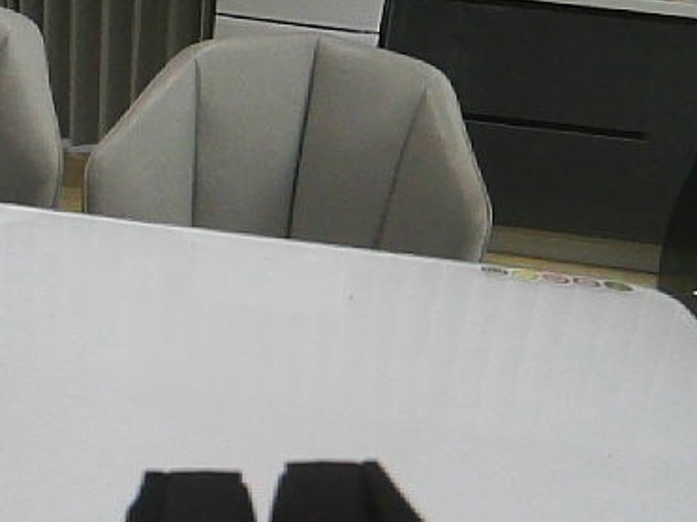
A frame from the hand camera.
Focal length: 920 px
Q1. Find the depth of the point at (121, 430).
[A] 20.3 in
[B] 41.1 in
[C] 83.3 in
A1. [A] 20.3 in

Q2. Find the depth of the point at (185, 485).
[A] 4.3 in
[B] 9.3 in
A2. [A] 4.3 in

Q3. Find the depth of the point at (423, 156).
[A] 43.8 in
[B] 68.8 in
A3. [A] 43.8 in

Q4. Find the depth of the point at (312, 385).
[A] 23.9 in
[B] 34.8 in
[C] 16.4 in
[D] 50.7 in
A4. [A] 23.9 in

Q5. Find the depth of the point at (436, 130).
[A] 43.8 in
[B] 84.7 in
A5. [A] 43.8 in

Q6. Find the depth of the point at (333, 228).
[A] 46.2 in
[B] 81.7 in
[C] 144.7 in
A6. [A] 46.2 in

